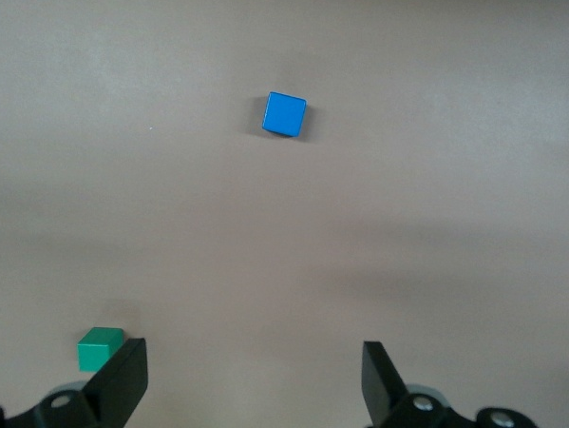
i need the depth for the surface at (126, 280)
58.3 cm
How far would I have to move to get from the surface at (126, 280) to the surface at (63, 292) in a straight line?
10.8 cm
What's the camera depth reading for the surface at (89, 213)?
55.9 cm
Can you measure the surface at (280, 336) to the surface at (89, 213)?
35.9 cm
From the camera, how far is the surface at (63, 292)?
58.6 cm
